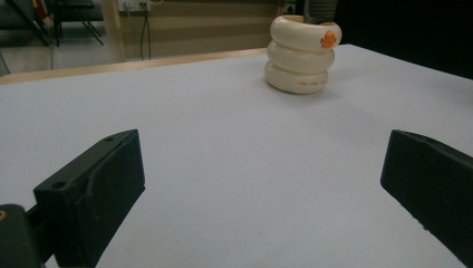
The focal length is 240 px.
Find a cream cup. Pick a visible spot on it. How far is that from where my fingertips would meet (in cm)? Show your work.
Where the fingertips would meet: at (258, 138), depth ≈ 11.2 cm
Cream cup: at (301, 61), depth ≈ 34.0 cm
Ahead = object depth - fingertip depth = 34.0 - 11.2 = 22.8 cm
Right of the fingertips ≈ 8.2 cm
Down from the fingertips ≈ -10.4 cm
Straight-line distance = sqrt(ahead^2 + right^2 + down^2) = sqrt(22.8^2 + 8.2^2 + (-10.4)^2) = 26.4 cm
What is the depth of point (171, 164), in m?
0.22
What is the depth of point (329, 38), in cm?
32.1
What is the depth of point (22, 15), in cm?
248.9
